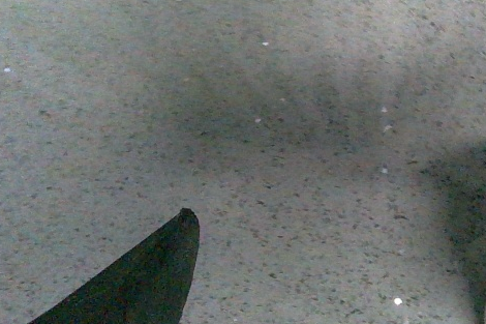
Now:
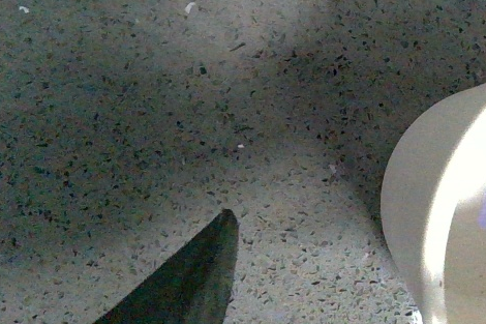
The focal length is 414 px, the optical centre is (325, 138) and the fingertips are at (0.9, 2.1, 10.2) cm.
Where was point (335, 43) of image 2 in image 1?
[478, 179]
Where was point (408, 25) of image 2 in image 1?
out of view
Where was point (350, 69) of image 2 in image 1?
[484, 199]
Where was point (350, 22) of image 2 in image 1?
out of view
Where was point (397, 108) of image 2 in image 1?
out of view
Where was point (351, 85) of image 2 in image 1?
[482, 210]
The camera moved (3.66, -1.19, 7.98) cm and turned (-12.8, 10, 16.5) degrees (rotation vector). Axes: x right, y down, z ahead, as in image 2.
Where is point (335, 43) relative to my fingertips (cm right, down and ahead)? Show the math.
Same point in image 1: (478, 179)
Lens distortion: small
Without the rotation = (478, 179) rotated by (12.8, -10, -16.5) degrees = (394, 54)
Shift in x = 394 − 335 = 59 px
Pixels from centre = 394 − 325 = 69 px
Depth = (focal length × move right − pixels from centre × move ahead) / shift = (414 × 3.66 − 69 × 7.98) / 59 = (1515.24 − 550.62) / 59 = 964.62 / 59 = 16.3 cm
Right of the camera = (x − centre x) × depth / focal length = (335 − 325) × 16.3 / 414 = 0.4 cm
Down from the camera = (y − centre y) × depth / focal length = (43 − 138) × 16.3 / 414 = -3.7 cm
Offset = (right, down, depth) − fingertips = (0.4, -3.7, 16.3) − (0.9, 2.1, 10.2) = (-0.5, -5.8, 6.1) cm
Is that point where the fingertips would close? no
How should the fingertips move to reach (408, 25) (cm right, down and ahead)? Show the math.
Same point in image 1: out of view, so can't triangulate
Depth by eye ≈ 15.9 cm
Right of the camera = (x − centre x) × depth / focal length = (408 − 325) × 15.9 / 414 = 3.2 cm
Down from the camera = (y − centre y) × depth / focal length = (25 − 138) × 15.9 / 414 = -4.3 cm
Offset = (right, down, depth) − fingertips = (3.2, -4.3, 15.9) − (0.9, 2.1, 10.2) = (2.3, -6.4, 5.7) cm
Is that point where the fingertips would close? no
